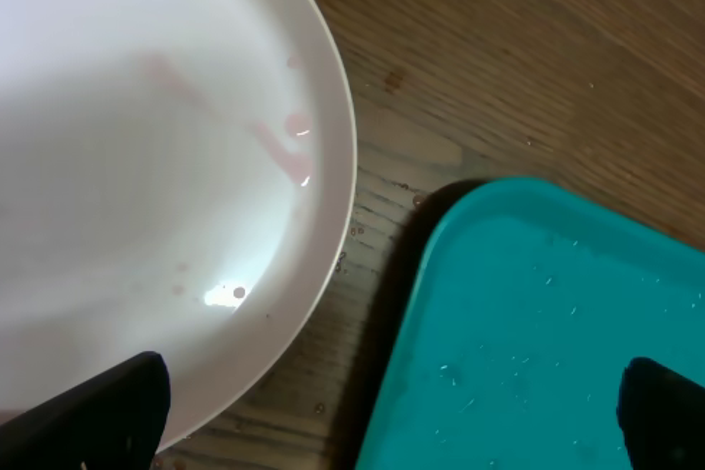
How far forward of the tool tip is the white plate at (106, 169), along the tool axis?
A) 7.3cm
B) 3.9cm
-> A
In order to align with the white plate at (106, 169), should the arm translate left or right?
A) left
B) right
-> A
